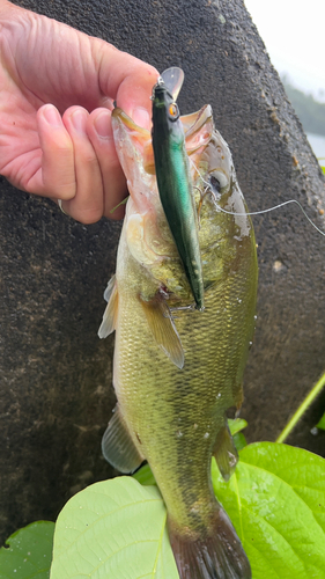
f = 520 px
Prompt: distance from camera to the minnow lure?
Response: The camera is 24.9 centimetres from the minnow lure.

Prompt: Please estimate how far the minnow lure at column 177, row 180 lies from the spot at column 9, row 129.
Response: Approximately 17.7 centimetres.

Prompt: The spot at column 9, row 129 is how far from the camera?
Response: Approximately 36.8 centimetres.

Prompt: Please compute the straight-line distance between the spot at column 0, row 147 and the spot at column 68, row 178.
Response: Estimated: 7.1 centimetres.

